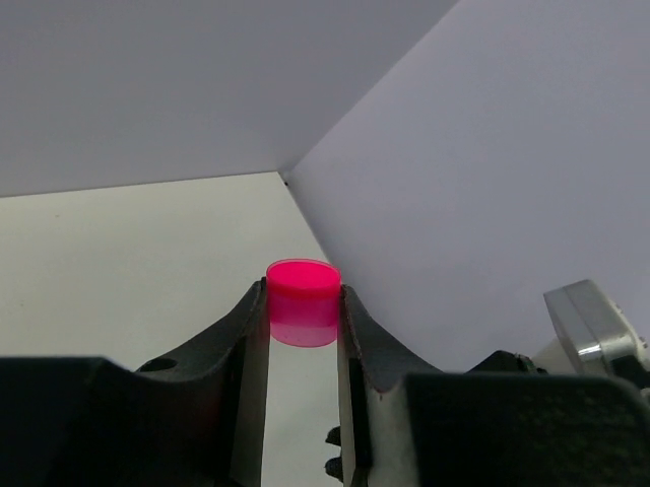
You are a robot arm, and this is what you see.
Depth estimate for the spot at (290, 140), please.
Options: 1.32 m | 0.79 m
-> 0.79 m
Distance of the spot at (264, 241) from the lens?
Options: 0.76 m | 0.35 m | 0.16 m | 1.65 m
-> 0.76 m
The spot at (355, 31) is less than 0.4 m from camera, true?
Options: No | Yes
-> No
Is distance camera to the spot at (158, 334) smaller than 0.4 m?
Options: No | Yes
-> No
camera to the spot at (169, 187) distance pls
Options: 0.68 m | 0.36 m
-> 0.68 m
